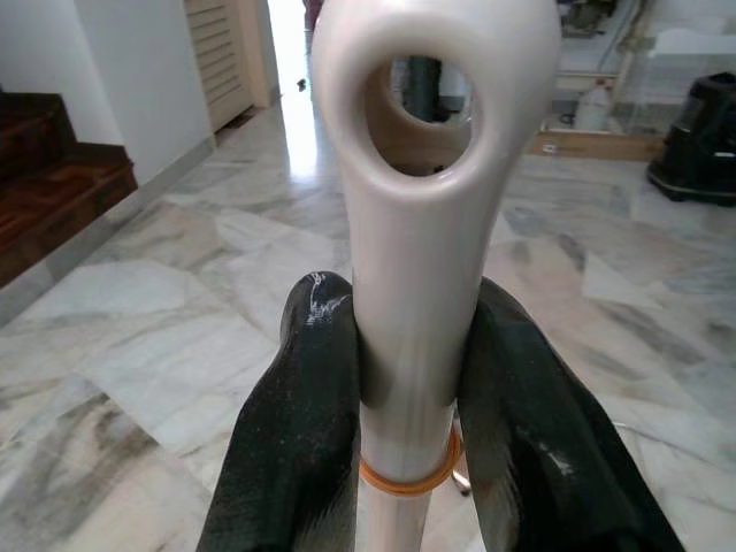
- how far between the surface at 400,178 and the surface at 139,407
(in meters)
- 1.183 m
- Please tell me whether the surface at 362,245 or the surface at 139,407 is farther from the camera.
- The surface at 139,407
- Tell me the distance between the surface at 47,462 and the surface at 362,245. (in meters)
- 1.183 m
- Checking: how far is the surface at 342,328 from my camera right now in meters?
- 0.076 m
